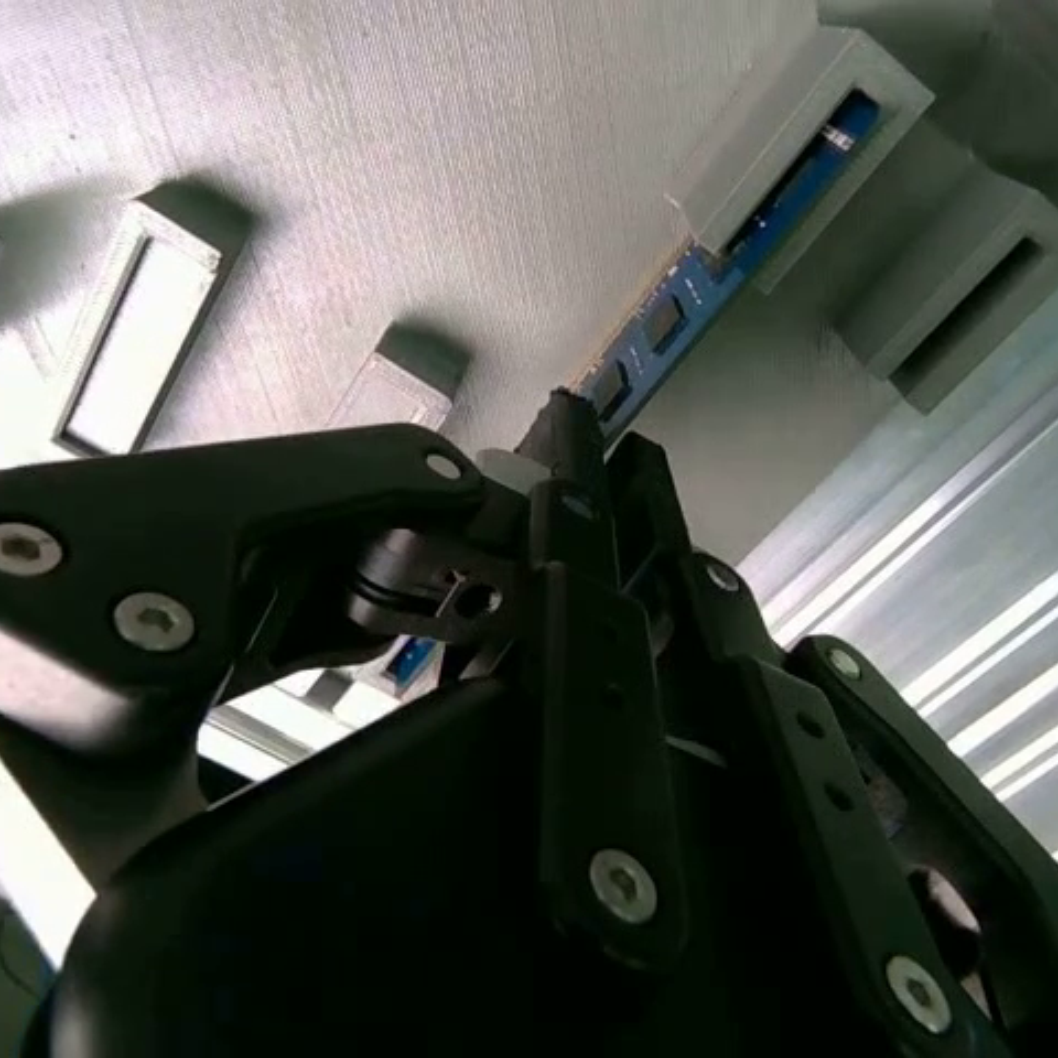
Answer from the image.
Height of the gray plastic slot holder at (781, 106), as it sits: 0.9 inches.
